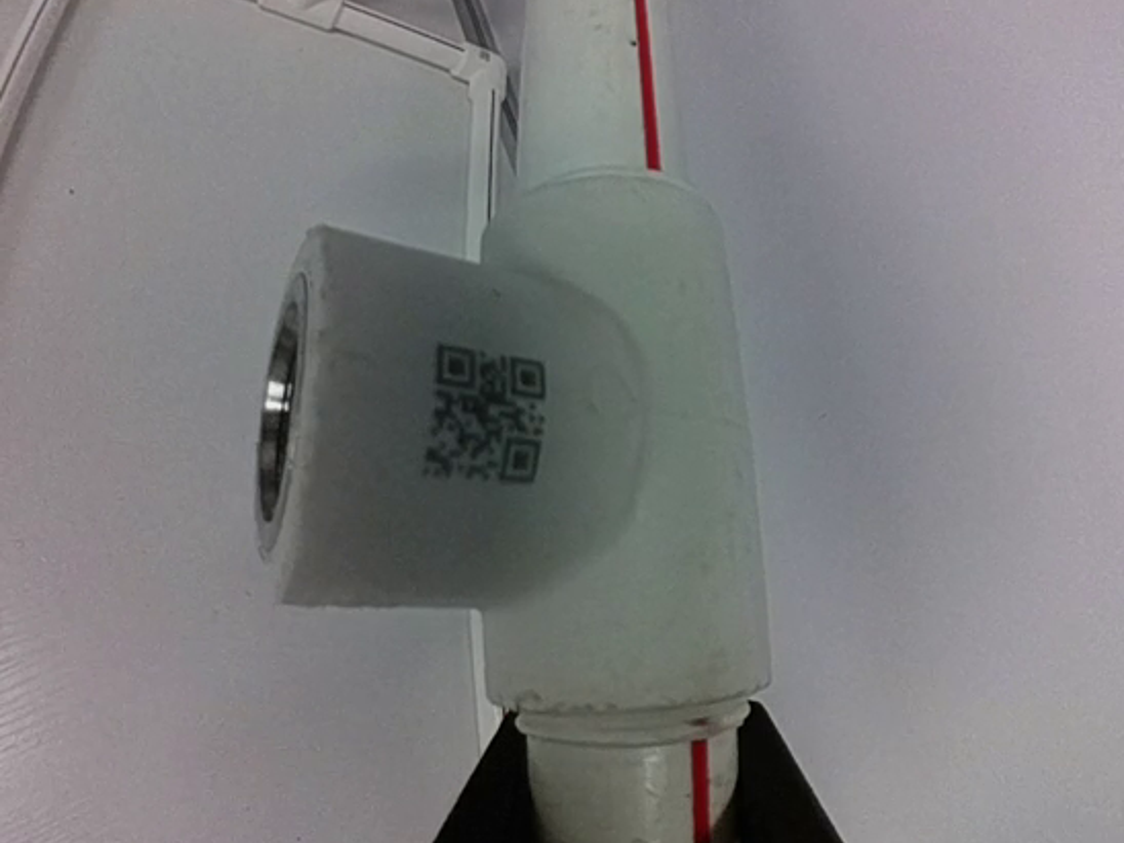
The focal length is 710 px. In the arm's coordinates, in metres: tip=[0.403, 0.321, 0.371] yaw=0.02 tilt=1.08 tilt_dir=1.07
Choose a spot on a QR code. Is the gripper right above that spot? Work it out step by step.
QR code: pixel (487, 417)
Going straight down, the gripper lands at: (211, 647)
Offset right in the image ≈ -0.043 m (as if seen from straight overhead; perspective puts the point's pixel right of the landing spot)
Offset up in the image ≈ 0.031 m
Image right, in the arm's axes = (cos(yaw), sin(yaw)) = (cos(0.02), sin(0.02)) = (1.000, 0.020)
Image up, in the arm's axes = (-sin(yaw), cos(yaw)) = (-0.020, 1.000)
Move = offset right × image right + offset up × image up = -0.043 × (1.000, 0.020) + 0.031 × (-0.020, 1.000) = (-0.044, 0.030) m
New position = tip + move = (0.403, 0.321) + (-0.044, 0.030) = (0.359, 0.351) m
Length of the move = √((-0.044)² + 0.030²) = 0.053 m
Lined up (within 0.02 m)? 0.053 ≥ 0.02, so no
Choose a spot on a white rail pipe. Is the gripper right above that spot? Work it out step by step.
White rail pipe: pixel (618, 784)
Going straight down, the gripper lands at: (211, 647)
Offset right in the image ≈ -0.020 m (as if seen from straight overhead; perspective puts the point's pixel right of the landing spot)
Offset up in the image ≈ -0.005 m
Image right, in the arm's axes = (cos(yaw), sin(yaw)) = (cos(0.02), sin(0.02)) = (1.000, 0.020)
Image up, in the arm's axes = (-sin(yaw), cos(yaw)) = (-0.020, 1.000)
Move = offset right × image right + offset up × image up = -0.020 × (1.000, 0.020) + (-0.005) × (-0.020, 1.000) = (-0.020, -0.005) m
New position = tip + move = (0.403, 0.321) + (-0.020, -0.005) = (0.383, 0.316) m
Length of the move = √((-0.020)² + (-0.005)²) = 0.021 m
Lined up (within 0.02 m)? 0.021 ≥ 0.02, so no
